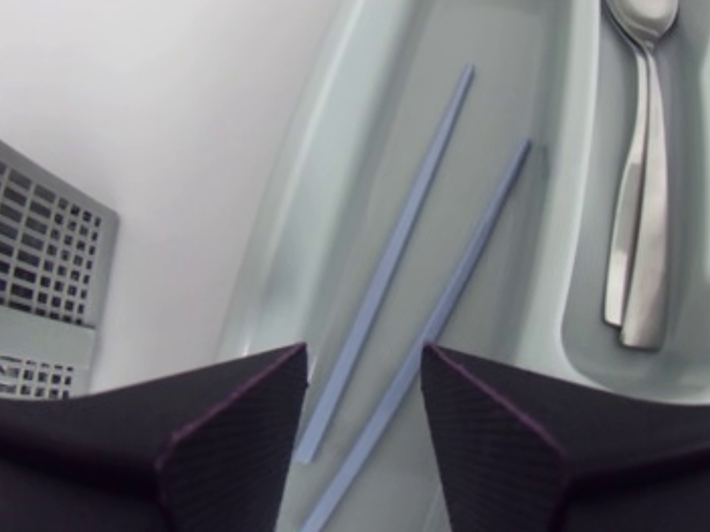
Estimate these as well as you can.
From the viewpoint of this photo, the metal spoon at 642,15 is 15.8 cm away.
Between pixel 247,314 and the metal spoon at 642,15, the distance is 21.0 cm.
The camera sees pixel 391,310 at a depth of 17.0 cm.
